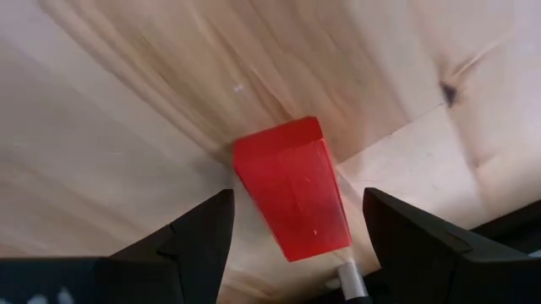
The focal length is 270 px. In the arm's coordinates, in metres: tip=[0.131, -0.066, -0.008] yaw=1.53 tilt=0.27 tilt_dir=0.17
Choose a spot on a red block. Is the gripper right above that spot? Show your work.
Red block: pixel (292, 190)
Where the gripper would land: (301, 199)
Gap right in the picture ≈ -0.006 m
Gap up in the picture ≈ 0.013 m
Picture right, in the arm's axes = (cos(yaw), sin(yaw)) = (cos(1.53), sin(1.53)) = (0.041, 0.999)
Picture up, in the arm's axes = (-sin(yaw), cos(yaw)) = (-0.999, 0.041)
Move = gap right * picture right + gap up * picture up = -0.006 * (0.041, 0.999) + 0.013 * (-0.999, 0.041) = (-0.013, -0.005) m
Goal = tip + move = (0.131, -0.066) + (-0.013, -0.005) = (0.118, -0.071) m
Length of the move = sqrt((-0.013)^2 + (-0.005)^2) = 0.014 m
Lined up (within 0.02 m)? 0.014 < 0.02, so yes
